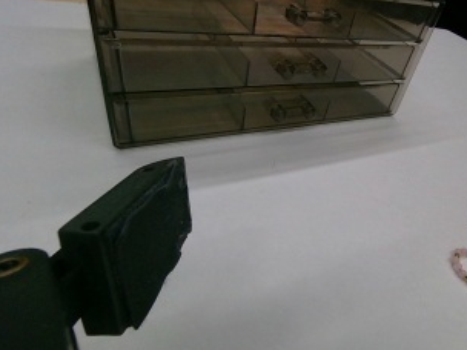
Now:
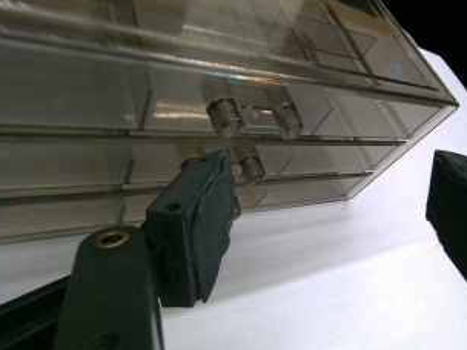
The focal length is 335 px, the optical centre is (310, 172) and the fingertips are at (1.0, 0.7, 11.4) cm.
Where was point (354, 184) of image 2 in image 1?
[392, 97]
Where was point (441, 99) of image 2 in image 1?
out of view
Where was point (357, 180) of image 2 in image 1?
[393, 90]
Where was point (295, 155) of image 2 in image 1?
[343, 62]
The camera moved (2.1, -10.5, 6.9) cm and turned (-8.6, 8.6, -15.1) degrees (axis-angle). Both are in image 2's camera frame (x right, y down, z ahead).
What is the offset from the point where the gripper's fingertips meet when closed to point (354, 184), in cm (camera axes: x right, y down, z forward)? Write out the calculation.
Same point in image 1: (392, 97)
Lens distortion: small
Corrected for the turn = (392, 97) rotated by (8.6, -8.6, 15.1) degrees = (366, 64)
Disparity in y = 64 - 184 = -120 px
Pixels from centre = 64 - 172 = -108 px
Depth = (focal length * move down - pixels from centre * move ahead) / disparity = (335 * (-10.5) - (-108) * 6.9) / (-120) = (-3517.5 - (-745.2)) / (-120) = -2772.3 / (-120) = 23.1 cm
Right of the camera = (x - centre x) * depth / focal length = (354 - 310) * 23.1 / 335 = 3.0 cm
Down from the camera = (y - centre y) * depth / focal length = (184 - 172) * 23.1 / 335 = 0.8 cm
Offset = (right, down, depth) - fingertips = (3.0, 0.8, 23.1) - (1.0, 0.7, 11.4) = (2.0, 0.1, 11.7) cm
Between the fingers? no
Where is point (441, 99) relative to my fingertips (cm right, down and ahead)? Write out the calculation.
Same point in image 1: out of view, so can't triangulate
Depth by eye ~ 17.1 cm
Right of the camera = (x - centre x) * depth / focal length = (441 - 310) * 17.1 / 335 = 6.7 cm
Down from the camera = (y - centre y) * depth / focal length = (99 - 172) * 17.1 / 335 = -3.7 cm
Offset = (right, down, depth) - fingertips = (6.7, -3.7, 17.1) - (1.0, 0.7, 11.4) = (5.7, -4.4, 5.7) cm
Between the fingers? no
